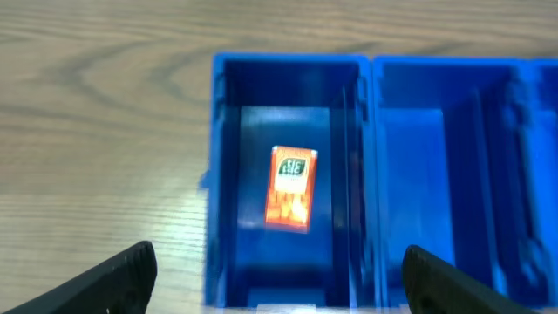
1. how far sideways is the tray at pixel (296,262) from the tool tip
[inches] Tell me briefly.
0.5 in to the right, roughly.
2. If the hand keeps moving straight where it points, how far until the fingertips are level with the tray at pixel (296,262)? [inches] Tell me briefly.
Around 3.9 in to go.
